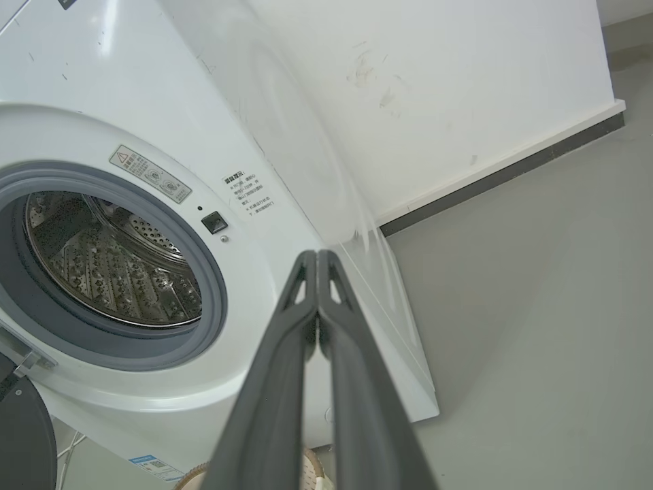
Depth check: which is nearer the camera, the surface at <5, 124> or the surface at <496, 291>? the surface at <5, 124>
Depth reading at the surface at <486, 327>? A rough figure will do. 66cm
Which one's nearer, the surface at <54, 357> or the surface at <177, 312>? the surface at <54, 357>
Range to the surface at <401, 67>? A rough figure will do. 83cm
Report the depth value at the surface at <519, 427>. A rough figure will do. 50cm
